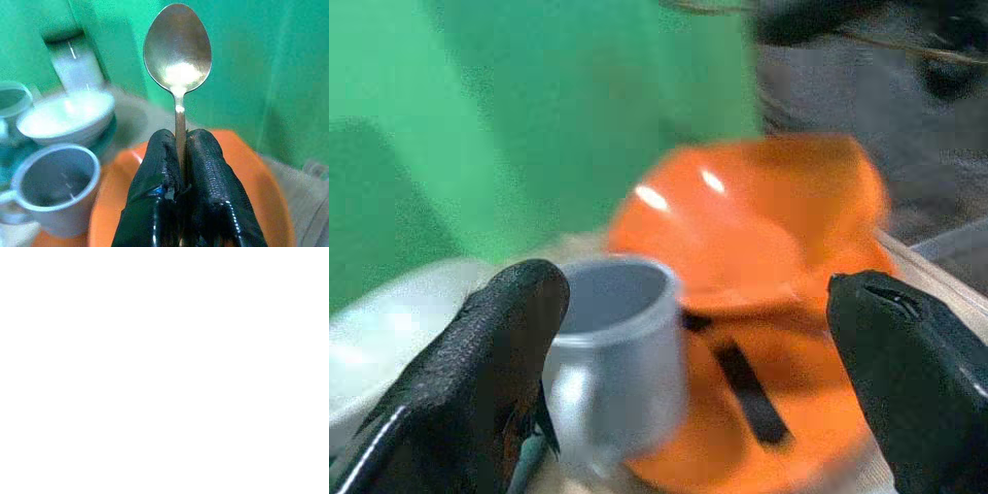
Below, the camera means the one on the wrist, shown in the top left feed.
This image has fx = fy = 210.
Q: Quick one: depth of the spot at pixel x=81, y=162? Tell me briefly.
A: About 25.7 cm.
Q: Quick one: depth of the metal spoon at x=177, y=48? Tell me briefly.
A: About 12.8 cm.
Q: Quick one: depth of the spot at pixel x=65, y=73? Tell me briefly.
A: About 49.0 cm.
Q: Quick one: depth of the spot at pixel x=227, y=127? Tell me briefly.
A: About 30.4 cm.
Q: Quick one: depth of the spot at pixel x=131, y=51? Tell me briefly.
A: About 40.7 cm.
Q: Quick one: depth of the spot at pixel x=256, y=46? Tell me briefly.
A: About 21.7 cm.
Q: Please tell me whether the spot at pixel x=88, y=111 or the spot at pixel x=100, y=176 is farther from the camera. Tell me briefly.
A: The spot at pixel x=88, y=111, by depth.
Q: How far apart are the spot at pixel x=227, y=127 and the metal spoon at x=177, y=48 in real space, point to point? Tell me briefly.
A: The distance is about 20.3 cm.
